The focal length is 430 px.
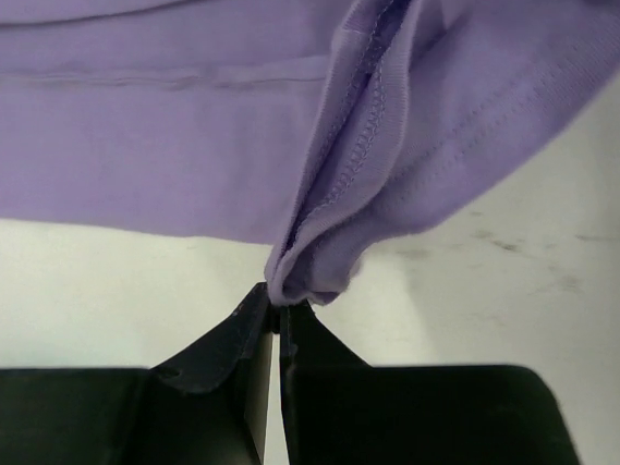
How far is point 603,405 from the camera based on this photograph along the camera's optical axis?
0.262 meters

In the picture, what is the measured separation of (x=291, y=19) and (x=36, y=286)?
0.966 feet

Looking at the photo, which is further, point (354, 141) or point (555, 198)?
point (555, 198)

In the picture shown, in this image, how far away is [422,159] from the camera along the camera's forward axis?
14.6 centimetres

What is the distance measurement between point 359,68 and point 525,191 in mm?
121

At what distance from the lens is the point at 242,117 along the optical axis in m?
0.231

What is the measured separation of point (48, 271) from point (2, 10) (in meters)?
0.184

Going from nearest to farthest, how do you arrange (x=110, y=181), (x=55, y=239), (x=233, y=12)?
1. (x=233, y=12)
2. (x=110, y=181)
3. (x=55, y=239)

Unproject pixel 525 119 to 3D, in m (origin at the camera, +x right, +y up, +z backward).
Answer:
(0.073, 0.038, -0.149)

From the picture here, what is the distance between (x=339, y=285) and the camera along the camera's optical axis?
0.147m

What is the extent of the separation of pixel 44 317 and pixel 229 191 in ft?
0.758

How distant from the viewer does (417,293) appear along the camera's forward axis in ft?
0.839

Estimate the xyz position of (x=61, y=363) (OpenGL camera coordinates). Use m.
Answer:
(-0.233, -0.123, -0.380)

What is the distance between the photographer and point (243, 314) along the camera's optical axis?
111mm

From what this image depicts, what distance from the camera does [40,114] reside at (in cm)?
25.9

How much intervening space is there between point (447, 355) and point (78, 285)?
0.910 ft

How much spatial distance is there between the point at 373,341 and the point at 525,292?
96mm

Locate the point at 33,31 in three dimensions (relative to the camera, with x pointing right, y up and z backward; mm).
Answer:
(-157, 114, -236)

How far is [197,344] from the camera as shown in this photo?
9.1cm

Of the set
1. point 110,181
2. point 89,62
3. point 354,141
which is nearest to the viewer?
point 354,141

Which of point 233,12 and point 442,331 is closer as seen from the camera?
point 233,12

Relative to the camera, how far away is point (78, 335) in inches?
13.96
